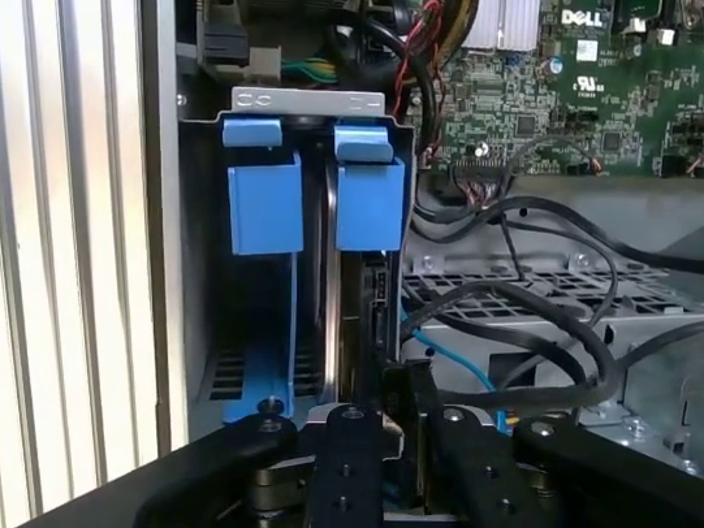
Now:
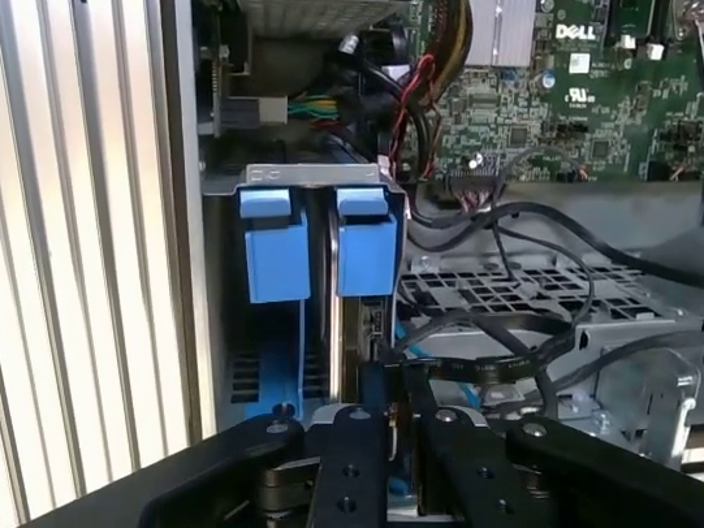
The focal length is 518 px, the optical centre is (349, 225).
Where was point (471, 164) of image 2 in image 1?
[477, 153]
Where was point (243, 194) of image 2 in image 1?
[228, 122]
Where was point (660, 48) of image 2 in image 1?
[671, 33]
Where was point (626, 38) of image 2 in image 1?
[635, 21]
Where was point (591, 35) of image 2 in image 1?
[598, 22]
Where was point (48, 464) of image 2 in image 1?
[2, 492]
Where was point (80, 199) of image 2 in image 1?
[53, 185]
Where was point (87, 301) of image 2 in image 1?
[57, 299]
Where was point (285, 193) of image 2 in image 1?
[276, 123]
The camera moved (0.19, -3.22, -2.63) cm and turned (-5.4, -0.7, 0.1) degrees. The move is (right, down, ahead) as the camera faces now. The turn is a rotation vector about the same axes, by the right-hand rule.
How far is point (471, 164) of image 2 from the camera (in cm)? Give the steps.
Same point in image 1: (477, 153)
Lens distortion: small
With the camera's turn undone = (477, 153) rotated by (5.4, 0.7, -0.1) degrees = (486, 102)
Disparity in y = 102 - 164 = -62 px
Pixels from centre = 102 - 225 = -123 px
Depth = (focal length × move down - pixels from centre × move ahead) / disparity = (518 × (-3.22) - (-123) × (-2.63)) / (-62) = (-1667.96 - 323.49) / (-62) = -1991.45 / (-62) = 32.1 cm
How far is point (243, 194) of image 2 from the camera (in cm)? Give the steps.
Same point in image 1: (228, 122)
Lens distortion: small
With the camera's turn undone = (228, 122) rotated by (5.4, 0.7, -0.1) degrees = (232, 71)
Disparity in y = 71 - 194 = -123 px
Pixels from centre = 71 - 225 = -154 px
Depth = (focal length × move down - pixels from centre × move ahead) / disparity = (518 × (-3.22) - (-154) × (-2.63)) / (-123) = (-1667.96 - 405.02) / (-123) = -2072.98 / (-123) = 16.9 cm
